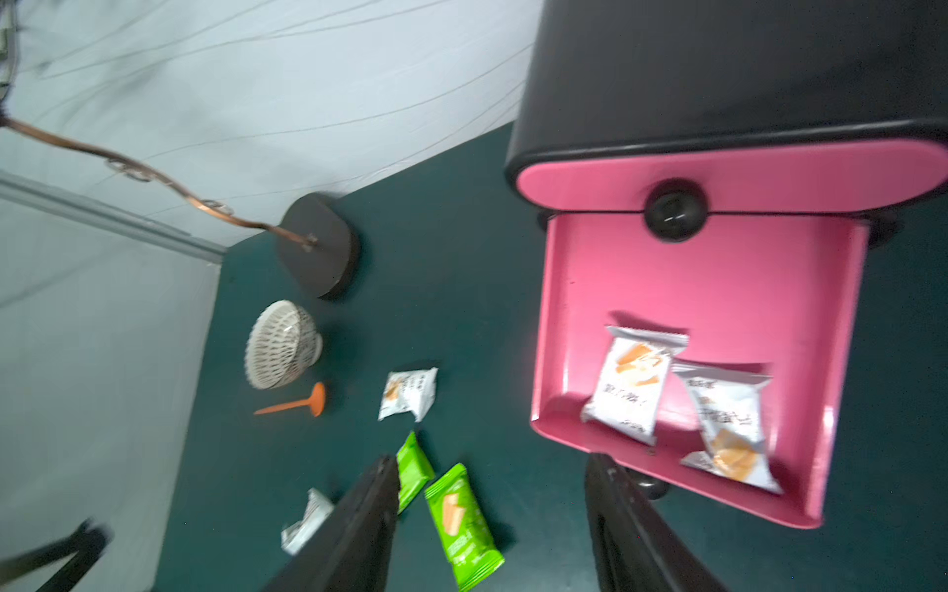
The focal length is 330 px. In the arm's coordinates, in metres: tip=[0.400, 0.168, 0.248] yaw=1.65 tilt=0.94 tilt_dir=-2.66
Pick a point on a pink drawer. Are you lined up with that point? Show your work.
Pink drawer: at (667, 277)
Where the gripper would land if lowered vertically: (598, 449)
Offset right in the image ≈ 0.063 m
Offset up in the image ≈ 0.111 m
Image right, in the arm's axes = (cos(yaw), sin(yaw)) = (cos(1.65), sin(1.65)) = (-0.079, 0.997)
Image up, in the arm's axes = (-sin(yaw), cos(yaw)) = (-0.997, -0.079)
Move = offset right · image right + offset up · image up = 0.063 · (-0.079, 0.997) + 0.111 · (-0.997, -0.079) = (-0.116, 0.054) m
Target = tip + move = (0.400, 0.168) + (-0.116, 0.054) = (0.284, 0.222) m
Length of the move = √((-0.116)² + 0.054²) = 0.128 m
Lined up (within 0.02 m)? 0.128 ≥ 0.02, so no
